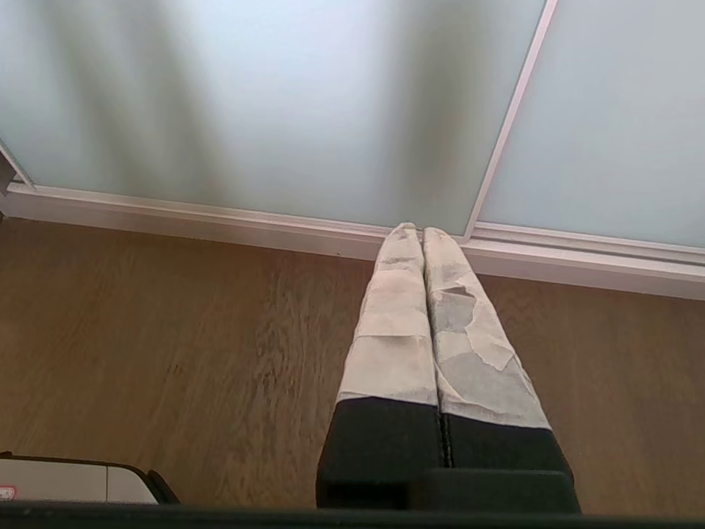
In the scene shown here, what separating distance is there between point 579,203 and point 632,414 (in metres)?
0.36

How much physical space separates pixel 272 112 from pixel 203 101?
98mm

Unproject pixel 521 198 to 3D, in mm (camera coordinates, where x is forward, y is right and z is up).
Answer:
(743, 272, 105)

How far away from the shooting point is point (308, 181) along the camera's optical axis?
0.77m

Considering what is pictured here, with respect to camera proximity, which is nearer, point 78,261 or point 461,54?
point 461,54

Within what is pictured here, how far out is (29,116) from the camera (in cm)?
74.1

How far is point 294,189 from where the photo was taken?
0.79 metres

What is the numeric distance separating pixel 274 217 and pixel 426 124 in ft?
1.10

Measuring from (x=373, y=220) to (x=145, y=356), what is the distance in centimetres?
44.0

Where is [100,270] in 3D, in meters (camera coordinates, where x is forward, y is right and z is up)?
(0.871, -0.453, -0.010)

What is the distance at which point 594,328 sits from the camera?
83.7cm

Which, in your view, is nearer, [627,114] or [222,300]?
[627,114]

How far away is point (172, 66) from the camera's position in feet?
2.08

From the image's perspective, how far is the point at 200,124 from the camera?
71.0 centimetres

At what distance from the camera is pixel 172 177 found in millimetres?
811

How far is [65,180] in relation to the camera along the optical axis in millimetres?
855

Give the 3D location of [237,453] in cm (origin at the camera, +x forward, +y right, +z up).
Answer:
(70.5, -16.9, -28.1)

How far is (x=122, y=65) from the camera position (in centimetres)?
64.5

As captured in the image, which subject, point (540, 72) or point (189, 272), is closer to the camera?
point (540, 72)

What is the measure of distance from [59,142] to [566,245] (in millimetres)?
869

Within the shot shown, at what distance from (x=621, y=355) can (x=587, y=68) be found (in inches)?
20.27
